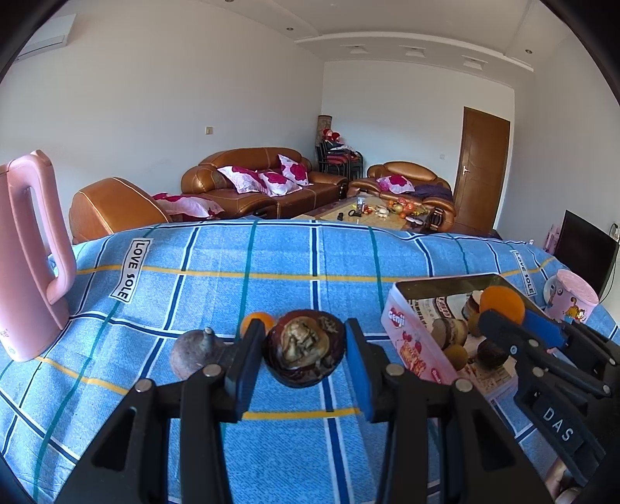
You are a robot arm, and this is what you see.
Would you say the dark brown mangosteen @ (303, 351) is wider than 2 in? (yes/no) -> No.
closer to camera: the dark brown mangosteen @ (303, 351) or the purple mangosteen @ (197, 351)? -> dark brown mangosteen
